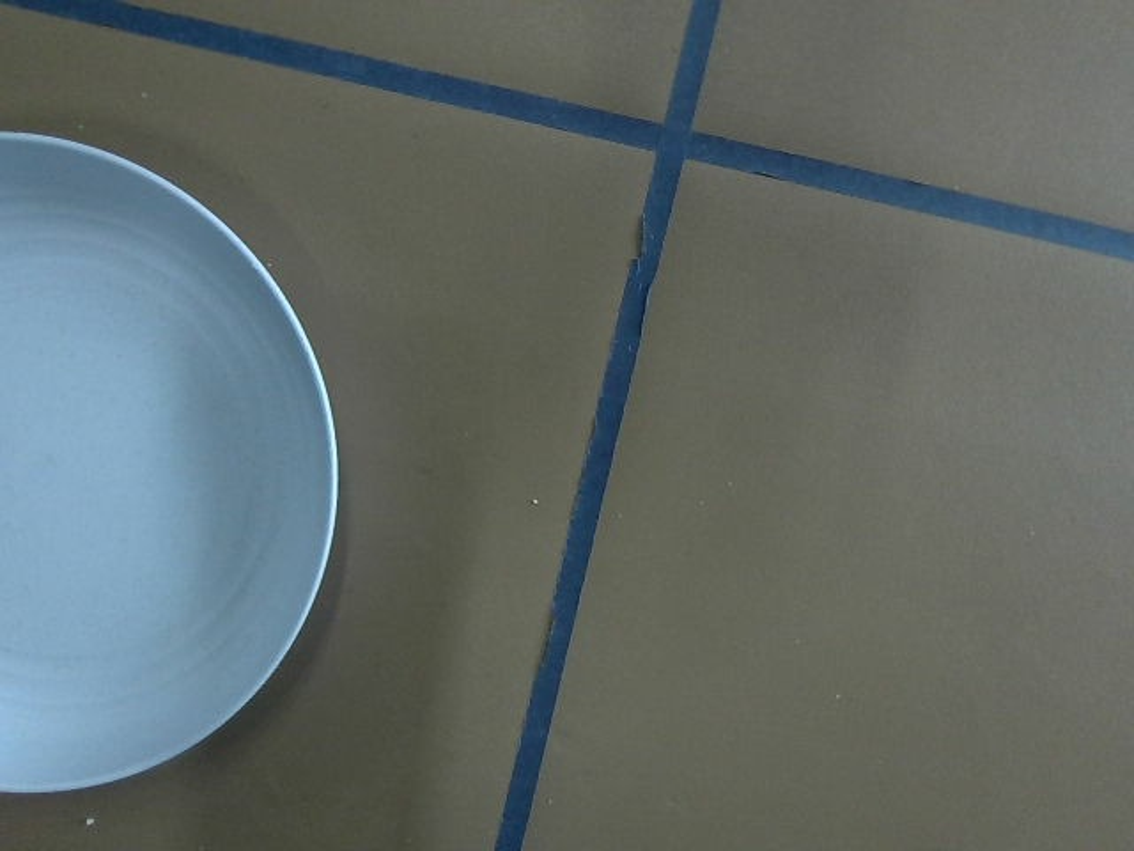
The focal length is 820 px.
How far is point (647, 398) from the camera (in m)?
0.306
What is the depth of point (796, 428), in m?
0.307
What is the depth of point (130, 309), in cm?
29.7
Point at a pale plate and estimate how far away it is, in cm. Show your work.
Location: (170, 470)
Edges: (168, 183), (168, 757)
Size in the image = 757 - 183 = 574 px
Real size ~ 20.1 cm
Depth = focal length * real size / size in the image = 820 * 20.1 / 574 = 28.7 cm
